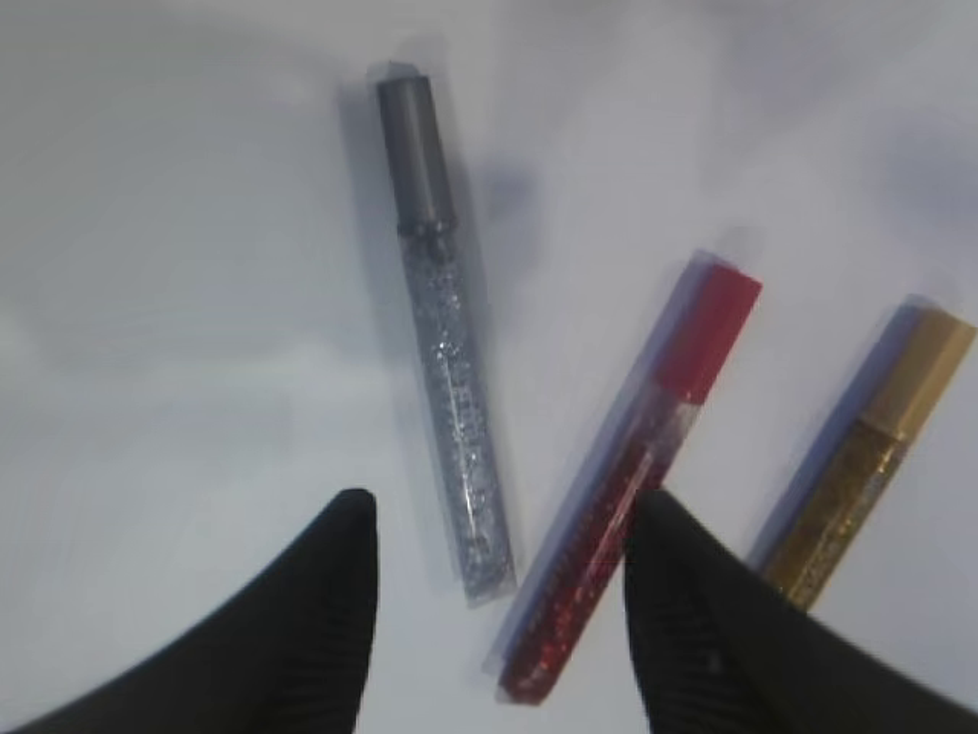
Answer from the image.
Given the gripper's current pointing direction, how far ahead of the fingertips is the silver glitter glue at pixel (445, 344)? 6.4 cm.
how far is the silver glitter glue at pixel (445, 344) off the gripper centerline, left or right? Left: 1.3 cm.
